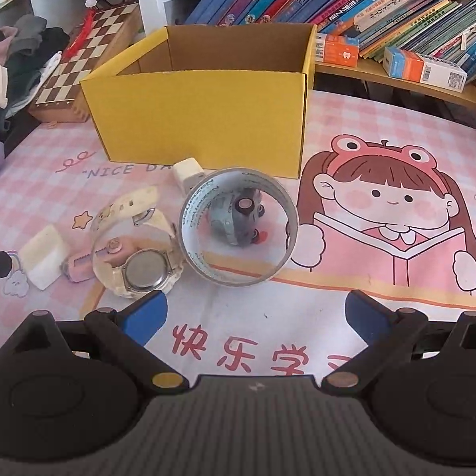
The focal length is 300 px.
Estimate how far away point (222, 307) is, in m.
0.220
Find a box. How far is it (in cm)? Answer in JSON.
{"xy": [200, 116], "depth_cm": 26.7}
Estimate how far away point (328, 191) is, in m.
0.295
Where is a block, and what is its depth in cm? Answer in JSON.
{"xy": [43, 257], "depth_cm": 21.6}
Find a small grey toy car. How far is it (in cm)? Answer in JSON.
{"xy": [239, 217], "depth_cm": 22.6}
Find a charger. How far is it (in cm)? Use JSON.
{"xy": [186, 170], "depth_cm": 28.4}
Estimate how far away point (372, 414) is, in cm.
4.5
